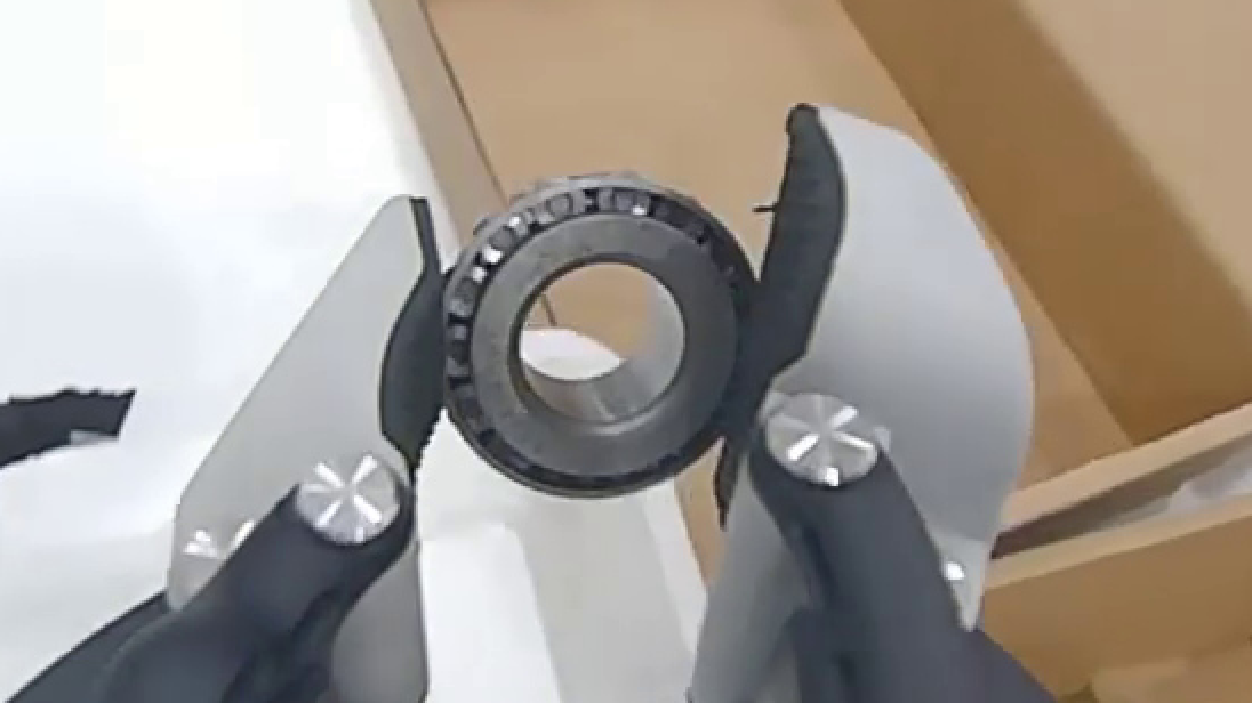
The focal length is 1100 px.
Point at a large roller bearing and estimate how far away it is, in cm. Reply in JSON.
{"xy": [629, 427], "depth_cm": 13.1}
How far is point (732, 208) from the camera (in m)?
0.403
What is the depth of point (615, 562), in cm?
27.8
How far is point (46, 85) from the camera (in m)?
0.398
